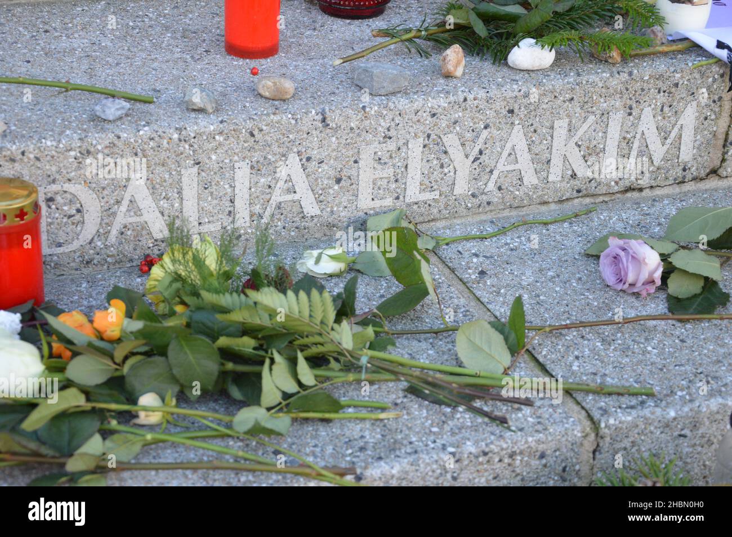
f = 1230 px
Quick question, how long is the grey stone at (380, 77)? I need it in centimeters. Maybe 6 cm.
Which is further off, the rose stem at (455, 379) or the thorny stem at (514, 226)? The thorny stem is further away.
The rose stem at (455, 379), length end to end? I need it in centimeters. around 40 cm
